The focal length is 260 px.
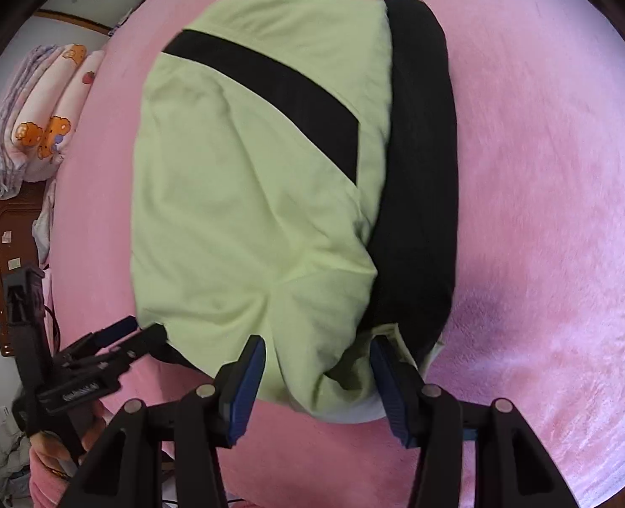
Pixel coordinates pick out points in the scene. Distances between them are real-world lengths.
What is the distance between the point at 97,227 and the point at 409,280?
525 millimetres

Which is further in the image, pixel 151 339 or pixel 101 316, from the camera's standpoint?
pixel 101 316

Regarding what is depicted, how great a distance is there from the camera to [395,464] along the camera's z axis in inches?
5.80

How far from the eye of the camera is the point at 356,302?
0.14m

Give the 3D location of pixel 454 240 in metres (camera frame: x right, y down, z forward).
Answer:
(0.081, -0.009, 0.131)

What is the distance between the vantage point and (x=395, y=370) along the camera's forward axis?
3.65 inches

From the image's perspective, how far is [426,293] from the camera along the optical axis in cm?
13.7

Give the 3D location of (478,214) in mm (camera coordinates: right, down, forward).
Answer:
(99, -25, 131)

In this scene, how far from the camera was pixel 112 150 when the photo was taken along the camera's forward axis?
0.35 meters

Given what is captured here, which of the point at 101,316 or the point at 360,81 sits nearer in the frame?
the point at 360,81

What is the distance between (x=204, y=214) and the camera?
0.19m

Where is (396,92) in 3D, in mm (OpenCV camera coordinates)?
(54, -107, 139)

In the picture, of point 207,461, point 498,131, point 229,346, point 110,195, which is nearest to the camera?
point 207,461

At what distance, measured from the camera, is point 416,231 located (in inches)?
5.46

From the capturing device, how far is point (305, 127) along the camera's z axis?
15.4cm

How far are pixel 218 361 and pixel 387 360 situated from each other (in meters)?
0.14

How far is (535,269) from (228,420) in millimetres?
176

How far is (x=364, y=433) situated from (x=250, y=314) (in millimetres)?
128

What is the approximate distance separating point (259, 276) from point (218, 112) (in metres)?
0.14

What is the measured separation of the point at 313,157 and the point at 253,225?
0.202 ft

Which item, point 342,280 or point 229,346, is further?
point 229,346

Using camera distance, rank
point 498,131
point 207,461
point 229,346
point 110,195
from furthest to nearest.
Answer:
point 110,195 → point 229,346 → point 498,131 → point 207,461

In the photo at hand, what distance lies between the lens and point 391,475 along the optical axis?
14.8 cm
